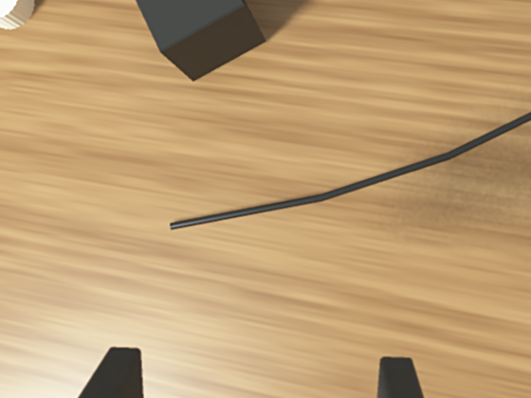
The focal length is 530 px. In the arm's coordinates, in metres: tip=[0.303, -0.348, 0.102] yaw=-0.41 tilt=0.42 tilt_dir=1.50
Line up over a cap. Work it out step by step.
Cap: at (14, 2)
Going straight down, the gripper lands at: (313, 324)
Offset right in the picture ≈ -0.164 m
Offset up in the picture ≈ 0.159 m
Picture right, in the arm's axes = (cos(yaw), sin(yaw)) = (cos(-0.41), sin(-0.41)) = (0.917, -0.399)
Picture up, in the arm's axes = (-sin(yaw), cos(yaw)) = (0.399, 0.917)
Move = offset right × picture right + offset up × picture up = -0.164 × (0.917, -0.399) + 0.159 × (0.399, 0.917) = (-0.087, 0.211) m
Target = tip + move = (0.303, -0.348) + (-0.087, 0.211) = (0.216, -0.137) m
Distance to move = √((-0.087)² + 0.211²) = 0.228 m
Lined up before moving (within 0.02 m)? 0.228 ≥ 0.02, so no
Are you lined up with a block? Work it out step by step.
Block: at (193, 10)
Going straight down, the gripper lands at: (313, 324)
Offset right in the picture ≈ -0.052 m
Offset up in the picture ≈ 0.137 m
Picture right, in the arm's axes = (cos(yaw), sin(yaw)) = (cos(-0.41), sin(-0.41)) = (0.917, -0.399)
Picture up, in the arm's axes = (-sin(yaw), cos(yaw)) = (0.399, 0.917)
Move = offset right × picture right + offset up × picture up = -0.052 × (0.917, -0.399) + 0.137 × (0.399, 0.917) = (0.007, 0.146) m
Target = tip + move = (0.303, -0.348) + (0.007, 0.146) = (0.310, -0.202) m
Distance to move = √(0.007² + 0.146²) = 0.146 m
Lined up (within 0.02 m)? 0.146 ≥ 0.02, so no
